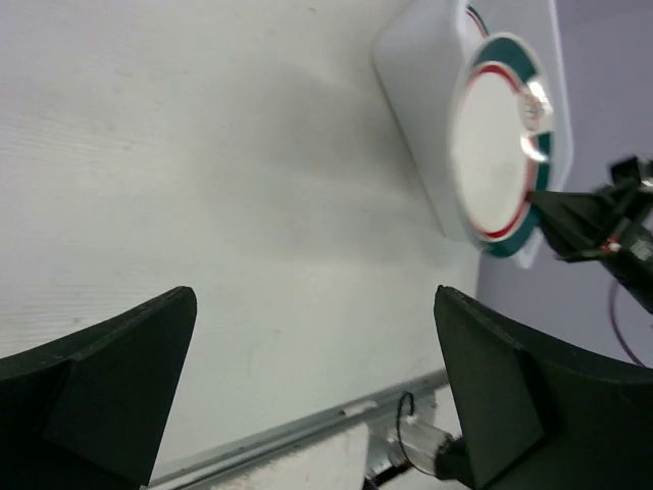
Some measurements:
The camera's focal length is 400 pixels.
left or right of the gripper, the plate at x=500, y=135?
Right
Camera distance of the plate at x=500, y=135 in cm?
43.1 centimeters
